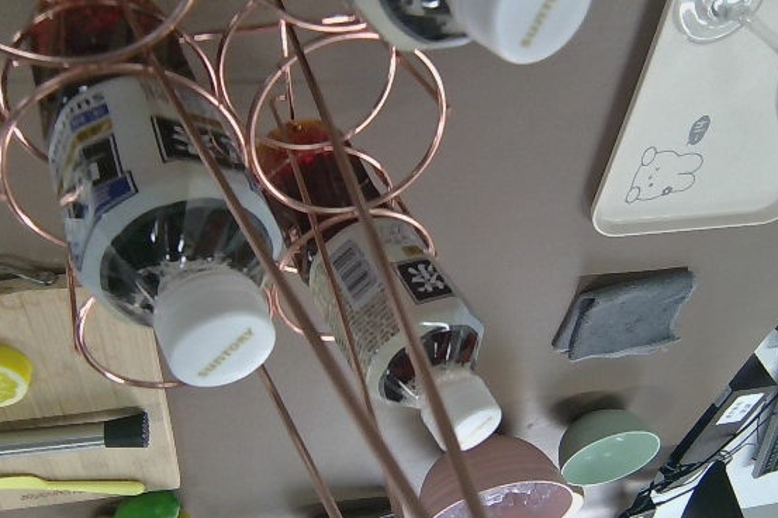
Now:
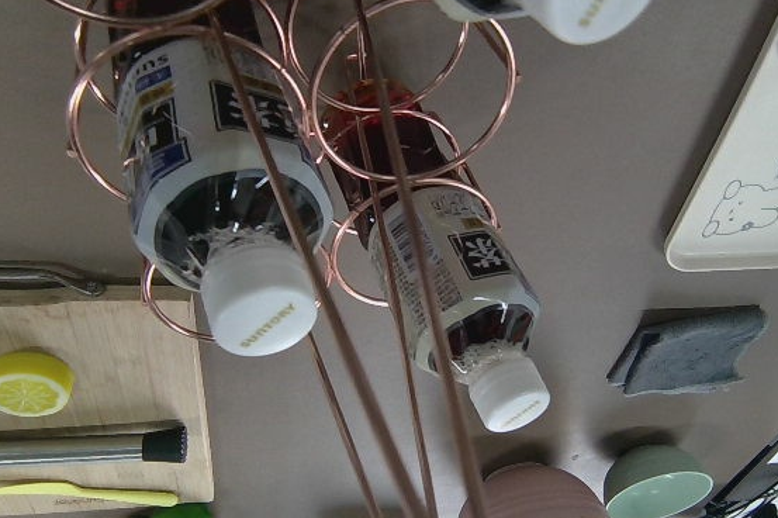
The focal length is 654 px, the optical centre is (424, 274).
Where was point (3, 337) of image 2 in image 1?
out of view
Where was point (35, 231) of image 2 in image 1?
out of view
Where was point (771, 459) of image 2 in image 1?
[719, 420]
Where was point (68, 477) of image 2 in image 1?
[32, 470]
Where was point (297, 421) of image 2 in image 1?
[256, 403]
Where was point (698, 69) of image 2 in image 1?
[604, 43]
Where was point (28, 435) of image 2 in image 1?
out of view
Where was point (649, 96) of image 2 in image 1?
[561, 70]
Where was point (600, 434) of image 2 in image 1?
[551, 401]
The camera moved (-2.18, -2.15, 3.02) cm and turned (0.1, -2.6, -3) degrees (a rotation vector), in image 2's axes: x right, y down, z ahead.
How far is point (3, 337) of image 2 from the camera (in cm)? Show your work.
Match in image 1: out of view, so can't triangulate
Estimated depth ~ 47.8 cm
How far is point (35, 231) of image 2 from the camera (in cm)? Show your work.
Match in image 1: out of view, so can't triangulate
Estimated depth ~ 43.5 cm
